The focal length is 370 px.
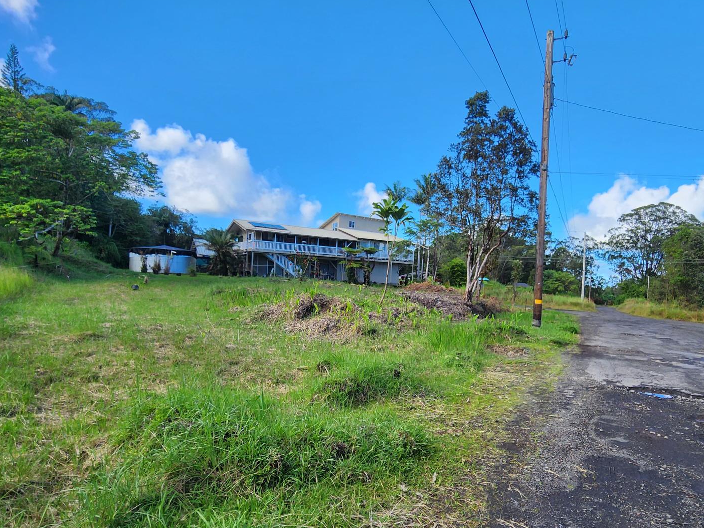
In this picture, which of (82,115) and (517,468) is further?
(82,115)

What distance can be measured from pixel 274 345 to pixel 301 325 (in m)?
1.49

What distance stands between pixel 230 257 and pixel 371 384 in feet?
91.1

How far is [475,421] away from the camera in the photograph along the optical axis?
3.43 m

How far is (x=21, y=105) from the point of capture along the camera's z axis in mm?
20429

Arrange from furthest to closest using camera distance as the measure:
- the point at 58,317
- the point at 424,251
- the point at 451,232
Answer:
1. the point at 424,251
2. the point at 451,232
3. the point at 58,317

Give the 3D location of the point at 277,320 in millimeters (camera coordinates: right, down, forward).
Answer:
(-1563, 1312, 8207)

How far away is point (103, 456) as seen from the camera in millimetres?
2528

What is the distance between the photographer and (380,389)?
4.03 m

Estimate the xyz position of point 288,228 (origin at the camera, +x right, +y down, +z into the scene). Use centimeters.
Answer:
(-550, -298, 3542)

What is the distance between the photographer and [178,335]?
6.28 metres

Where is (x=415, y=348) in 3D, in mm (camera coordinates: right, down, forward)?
(1169, 1530, 6231)

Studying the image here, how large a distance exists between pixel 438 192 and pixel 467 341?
11156mm

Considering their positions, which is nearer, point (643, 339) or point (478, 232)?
point (643, 339)

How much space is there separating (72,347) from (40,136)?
19.7 m

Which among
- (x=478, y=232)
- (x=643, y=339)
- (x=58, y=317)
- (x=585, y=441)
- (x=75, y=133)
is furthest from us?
(x=75, y=133)

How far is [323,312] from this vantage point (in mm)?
8234

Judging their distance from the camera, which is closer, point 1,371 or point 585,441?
point 585,441

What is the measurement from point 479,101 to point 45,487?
641 inches

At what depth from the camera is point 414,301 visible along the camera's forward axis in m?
10.9

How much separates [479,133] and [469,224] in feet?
11.8

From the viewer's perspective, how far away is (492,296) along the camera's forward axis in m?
20.6

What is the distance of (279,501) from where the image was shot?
6.80ft
